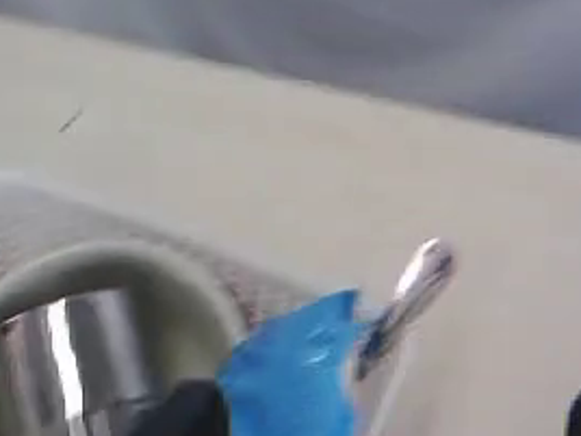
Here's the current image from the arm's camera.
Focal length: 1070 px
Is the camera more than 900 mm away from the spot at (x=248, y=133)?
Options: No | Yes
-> No
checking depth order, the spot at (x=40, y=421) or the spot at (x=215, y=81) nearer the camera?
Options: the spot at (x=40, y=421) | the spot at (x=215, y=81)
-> the spot at (x=40, y=421)
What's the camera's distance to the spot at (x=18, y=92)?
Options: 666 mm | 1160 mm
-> 666 mm
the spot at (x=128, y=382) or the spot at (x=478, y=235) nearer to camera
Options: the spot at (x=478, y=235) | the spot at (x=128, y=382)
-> the spot at (x=128, y=382)
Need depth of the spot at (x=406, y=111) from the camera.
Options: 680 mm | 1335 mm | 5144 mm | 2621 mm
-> 680 mm
